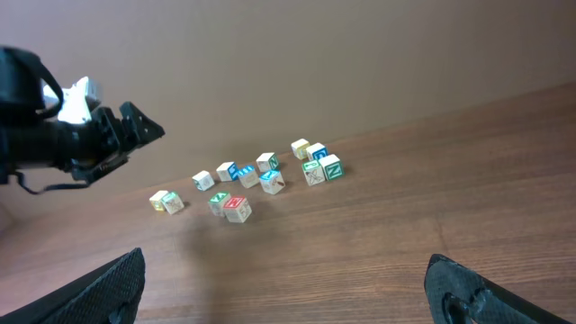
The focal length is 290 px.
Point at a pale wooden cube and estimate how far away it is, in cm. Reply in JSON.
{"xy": [220, 198], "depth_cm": 49.5}
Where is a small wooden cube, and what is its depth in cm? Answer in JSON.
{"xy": [237, 207], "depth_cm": 45.4}
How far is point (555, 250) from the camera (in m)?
0.257
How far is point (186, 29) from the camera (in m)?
0.557
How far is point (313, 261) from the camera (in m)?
0.342
